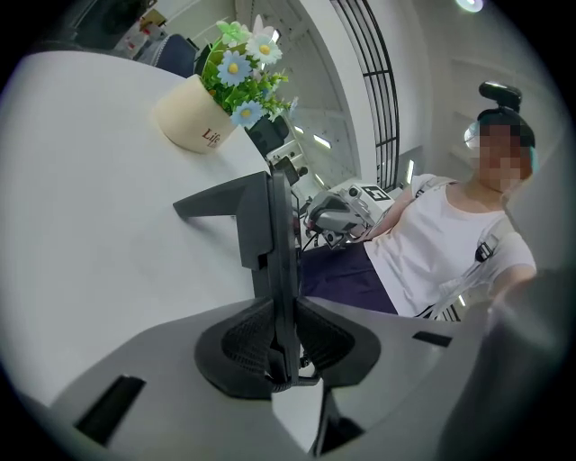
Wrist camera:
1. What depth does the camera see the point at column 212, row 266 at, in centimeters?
About 14.4 cm from the camera.
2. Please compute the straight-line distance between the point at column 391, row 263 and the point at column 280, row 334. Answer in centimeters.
That's roughly 36.3 cm.
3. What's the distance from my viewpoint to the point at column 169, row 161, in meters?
Maybe 0.138 m.
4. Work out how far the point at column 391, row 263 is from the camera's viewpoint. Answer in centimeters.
Somewhere near 31.1 cm.
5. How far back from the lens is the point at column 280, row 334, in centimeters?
I'd say 10.0 cm.
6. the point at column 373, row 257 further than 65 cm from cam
No
